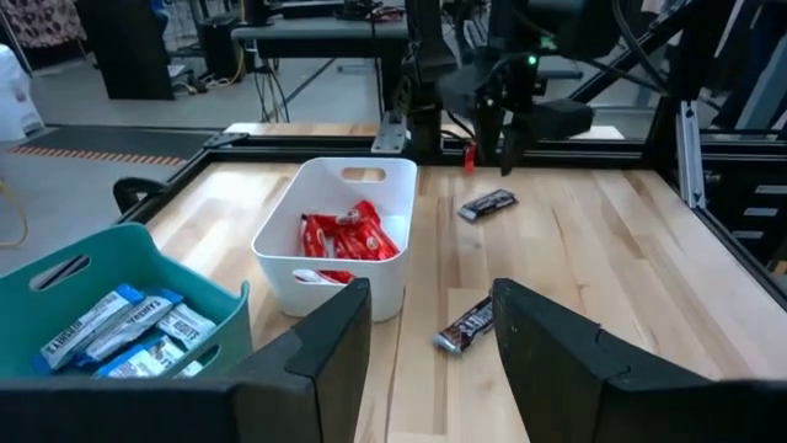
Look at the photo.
the dark brown candy bar at pixel column 498, row 198 from gripper fingertips (inches) = 18
TCP correction for the teal bin at pixel column 39, row 311 (inches) = left by 13, down by 5
forward gap from fingertips along the approach axis to the teal bin at pixel column 39, row 311 (inches) = 8
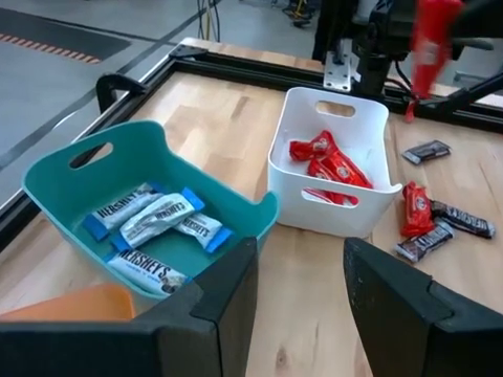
the dark brown candy bar at pixel column 462, row 220 from gripper fingertips (inches) = 15
forward gap from fingertips along the approach axis to the white bin at pixel column 348, row 220 (inches) = 9
